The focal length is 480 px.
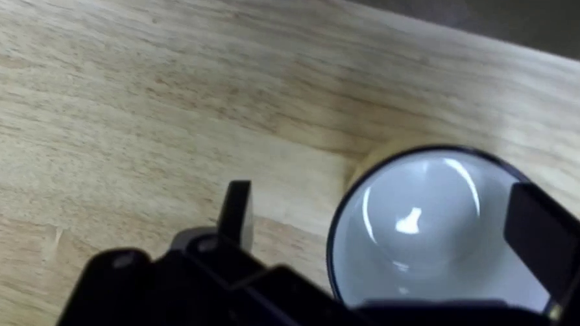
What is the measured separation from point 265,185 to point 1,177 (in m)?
0.182

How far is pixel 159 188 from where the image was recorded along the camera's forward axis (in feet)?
1.009

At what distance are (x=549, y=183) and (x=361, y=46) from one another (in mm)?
132

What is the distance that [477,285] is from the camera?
9.88 inches

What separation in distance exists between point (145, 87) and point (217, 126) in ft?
0.168

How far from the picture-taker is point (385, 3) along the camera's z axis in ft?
3.039

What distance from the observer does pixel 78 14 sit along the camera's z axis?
29.5 centimetres

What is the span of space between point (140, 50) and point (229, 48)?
0.057 m

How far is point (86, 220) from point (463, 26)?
0.817m

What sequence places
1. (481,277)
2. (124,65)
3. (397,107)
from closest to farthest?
(481,277) < (397,107) < (124,65)

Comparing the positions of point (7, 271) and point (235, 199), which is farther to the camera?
point (7, 271)

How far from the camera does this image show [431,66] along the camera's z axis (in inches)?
10.56

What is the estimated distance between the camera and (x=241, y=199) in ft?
0.463

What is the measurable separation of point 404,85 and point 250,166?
0.343ft

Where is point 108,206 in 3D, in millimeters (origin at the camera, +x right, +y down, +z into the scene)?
(-119, 28, 315)

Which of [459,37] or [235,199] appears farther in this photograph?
[459,37]

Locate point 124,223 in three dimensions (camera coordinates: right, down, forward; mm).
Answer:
(-108, 40, 316)

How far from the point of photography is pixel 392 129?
278 mm

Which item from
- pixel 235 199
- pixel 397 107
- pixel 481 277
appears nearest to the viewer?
pixel 235 199

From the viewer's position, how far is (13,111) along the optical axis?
0.314m

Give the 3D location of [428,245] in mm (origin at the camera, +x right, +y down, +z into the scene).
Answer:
(81, 48, 280)

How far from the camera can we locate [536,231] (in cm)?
14.2
